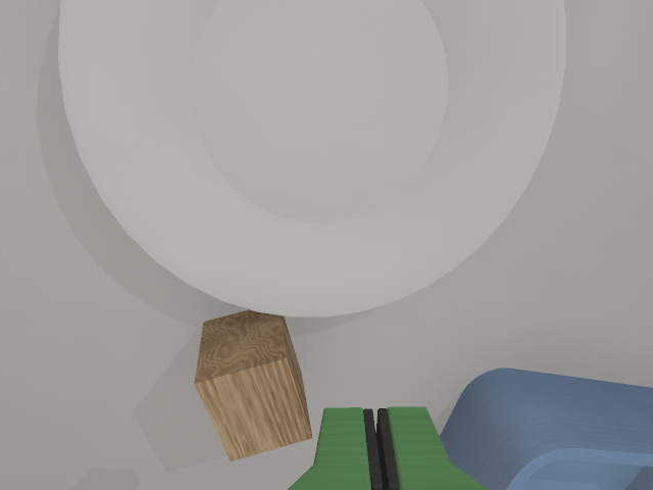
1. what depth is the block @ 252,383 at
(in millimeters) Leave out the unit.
160
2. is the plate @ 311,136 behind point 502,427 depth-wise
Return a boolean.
False
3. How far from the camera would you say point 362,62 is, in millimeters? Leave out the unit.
152
